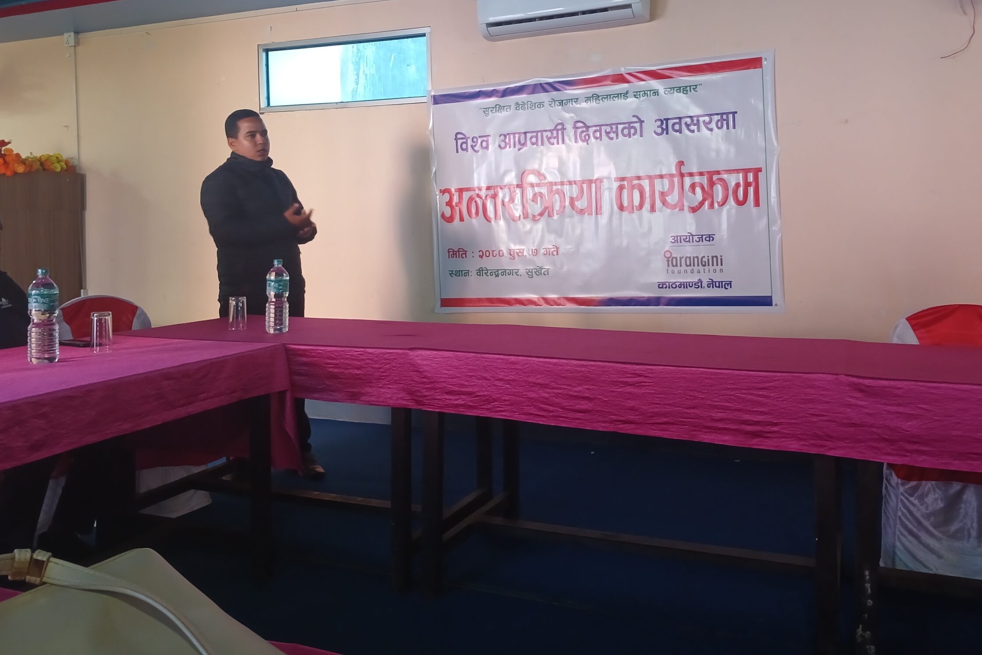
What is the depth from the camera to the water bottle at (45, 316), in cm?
252.7
